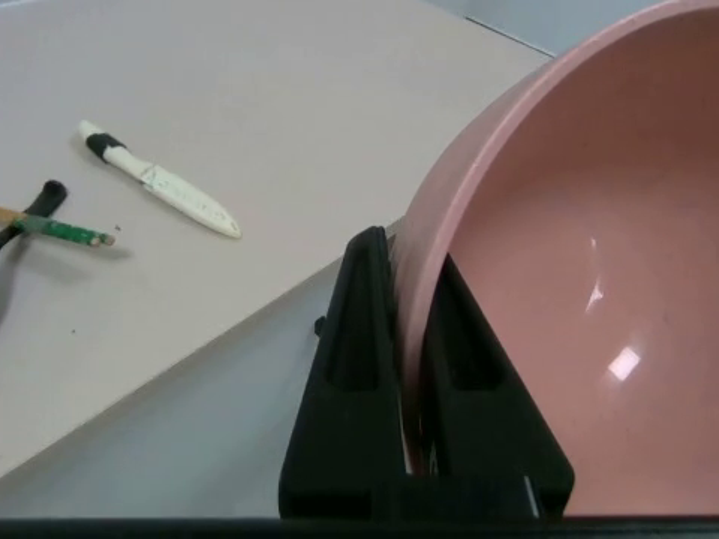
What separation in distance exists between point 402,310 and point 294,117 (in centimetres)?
46.7

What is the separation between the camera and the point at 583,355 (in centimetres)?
15.7

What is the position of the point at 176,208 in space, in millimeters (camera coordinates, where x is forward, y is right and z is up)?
(404, -151, 50)

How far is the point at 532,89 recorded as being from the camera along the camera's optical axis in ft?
0.293

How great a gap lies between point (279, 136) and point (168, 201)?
0.456ft

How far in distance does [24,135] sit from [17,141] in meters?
0.010

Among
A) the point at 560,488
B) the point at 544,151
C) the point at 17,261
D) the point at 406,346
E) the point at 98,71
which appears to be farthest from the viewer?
the point at 98,71

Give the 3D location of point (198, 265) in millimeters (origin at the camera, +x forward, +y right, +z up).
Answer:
(363, -119, 3)

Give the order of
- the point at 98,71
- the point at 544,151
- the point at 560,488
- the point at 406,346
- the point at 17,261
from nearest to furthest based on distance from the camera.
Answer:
the point at 560,488 → the point at 406,346 → the point at 544,151 → the point at 17,261 → the point at 98,71

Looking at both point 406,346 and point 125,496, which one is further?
point 125,496

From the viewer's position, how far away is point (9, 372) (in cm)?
29.4

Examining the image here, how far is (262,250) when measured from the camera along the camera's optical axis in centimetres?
37.8

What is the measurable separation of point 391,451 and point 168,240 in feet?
1.150

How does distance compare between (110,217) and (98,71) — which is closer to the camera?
(110,217)

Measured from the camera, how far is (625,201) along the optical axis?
150 millimetres

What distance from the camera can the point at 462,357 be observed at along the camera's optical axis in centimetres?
8.3

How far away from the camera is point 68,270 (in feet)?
1.156

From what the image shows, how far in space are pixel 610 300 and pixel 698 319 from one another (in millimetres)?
28

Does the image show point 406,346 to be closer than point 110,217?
Yes

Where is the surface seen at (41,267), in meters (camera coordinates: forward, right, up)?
(0.352, -0.230, 0.002)

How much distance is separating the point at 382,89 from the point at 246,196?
24.9 centimetres

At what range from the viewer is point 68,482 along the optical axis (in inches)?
12.54

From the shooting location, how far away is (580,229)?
15.3cm
